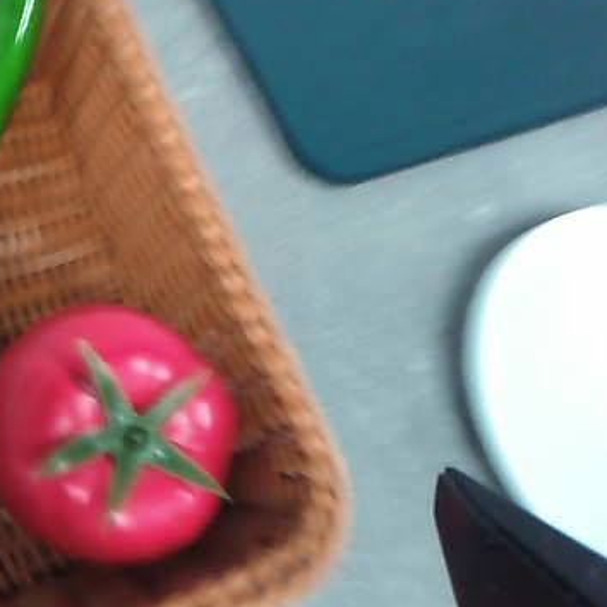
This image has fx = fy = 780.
If this photo were flipped vertically, which side would the tomato seen at (112, 426) be on, left or right?
left
Would the part of the wicker basket seen at (93, 204) survive a crop that discards the left half of the image?
no
